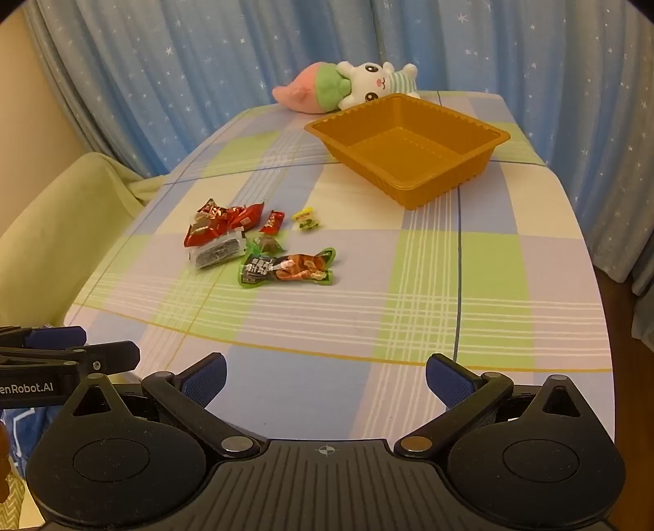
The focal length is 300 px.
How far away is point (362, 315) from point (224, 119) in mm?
1046

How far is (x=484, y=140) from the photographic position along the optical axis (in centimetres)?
37.3

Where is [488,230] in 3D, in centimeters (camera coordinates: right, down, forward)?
(19.5, -6.4, 32.7)

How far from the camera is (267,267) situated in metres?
0.349

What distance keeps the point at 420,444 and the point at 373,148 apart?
52.1cm

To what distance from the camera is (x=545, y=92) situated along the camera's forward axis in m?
0.609

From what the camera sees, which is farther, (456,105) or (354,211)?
(456,105)

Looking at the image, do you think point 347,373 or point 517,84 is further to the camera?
point 517,84

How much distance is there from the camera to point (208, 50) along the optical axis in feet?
2.494

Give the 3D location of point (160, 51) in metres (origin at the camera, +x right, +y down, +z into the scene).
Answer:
(-0.595, -0.836, 0.743)

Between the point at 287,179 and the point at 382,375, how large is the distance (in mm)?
374

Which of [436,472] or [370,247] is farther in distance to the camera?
[370,247]

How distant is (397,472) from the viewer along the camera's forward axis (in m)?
0.048

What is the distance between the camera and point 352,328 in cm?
29.3

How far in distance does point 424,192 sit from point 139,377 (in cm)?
41.7

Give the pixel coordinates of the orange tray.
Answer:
(408,139)

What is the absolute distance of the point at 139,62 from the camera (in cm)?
83.2

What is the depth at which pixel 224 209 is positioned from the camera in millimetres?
467
